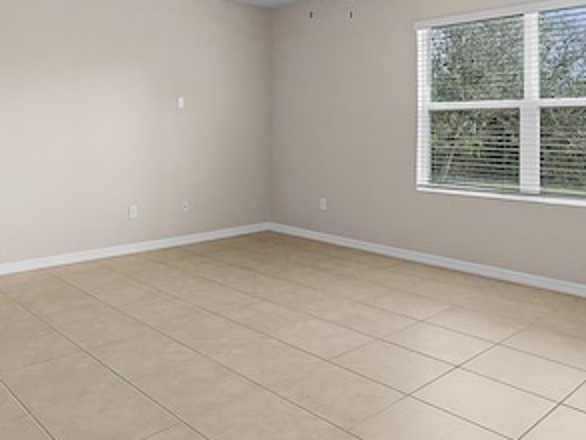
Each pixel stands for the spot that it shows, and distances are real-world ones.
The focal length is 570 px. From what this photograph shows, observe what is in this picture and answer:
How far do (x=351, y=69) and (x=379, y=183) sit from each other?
1204 millimetres

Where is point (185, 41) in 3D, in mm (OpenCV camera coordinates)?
(-1161, -1917, 5770)

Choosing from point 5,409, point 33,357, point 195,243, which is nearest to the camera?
point 5,409

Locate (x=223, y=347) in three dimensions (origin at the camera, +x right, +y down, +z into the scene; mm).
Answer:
(-423, 713, 3374)

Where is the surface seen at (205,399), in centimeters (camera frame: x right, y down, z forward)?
(-43, 82, 275)

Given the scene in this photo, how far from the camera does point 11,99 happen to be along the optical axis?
14.6 feet

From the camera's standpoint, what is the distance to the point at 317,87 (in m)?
6.19

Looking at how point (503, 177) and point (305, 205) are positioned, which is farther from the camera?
point (305, 205)

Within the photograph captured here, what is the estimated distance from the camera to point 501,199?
16.5 ft

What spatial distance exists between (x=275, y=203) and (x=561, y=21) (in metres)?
3.58

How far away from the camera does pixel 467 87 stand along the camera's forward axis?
5.19 meters

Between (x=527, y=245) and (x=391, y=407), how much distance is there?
2632 millimetres

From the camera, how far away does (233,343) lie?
3.44 meters

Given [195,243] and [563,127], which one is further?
[195,243]

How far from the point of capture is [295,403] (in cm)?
277

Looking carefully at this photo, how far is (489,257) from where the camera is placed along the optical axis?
203 inches

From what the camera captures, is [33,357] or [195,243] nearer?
[33,357]

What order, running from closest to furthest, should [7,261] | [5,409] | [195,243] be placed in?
[5,409] < [7,261] < [195,243]

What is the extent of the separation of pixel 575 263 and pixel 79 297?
373 cm

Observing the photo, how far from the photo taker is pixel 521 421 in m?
2.77

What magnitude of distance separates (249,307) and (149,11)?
3.21 metres

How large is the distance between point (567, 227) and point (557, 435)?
7.90ft

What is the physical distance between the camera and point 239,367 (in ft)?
10.2
